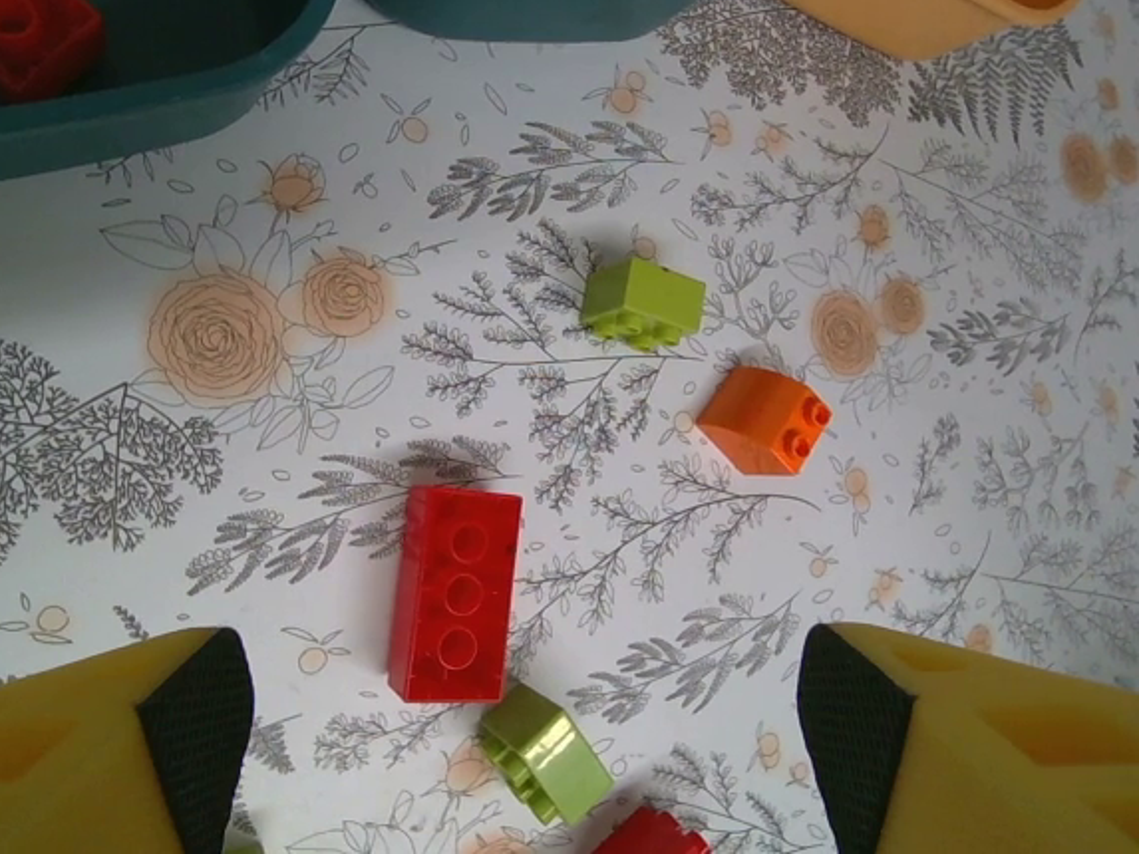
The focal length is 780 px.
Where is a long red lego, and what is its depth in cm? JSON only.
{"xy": [458, 588], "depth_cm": 23.6}
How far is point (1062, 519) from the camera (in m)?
0.392
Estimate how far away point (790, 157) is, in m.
0.340
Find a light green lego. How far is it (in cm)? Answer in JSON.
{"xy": [543, 753], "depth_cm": 23.2}
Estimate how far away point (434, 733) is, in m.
0.251
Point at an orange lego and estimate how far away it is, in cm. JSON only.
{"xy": [766, 418], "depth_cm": 29.0}
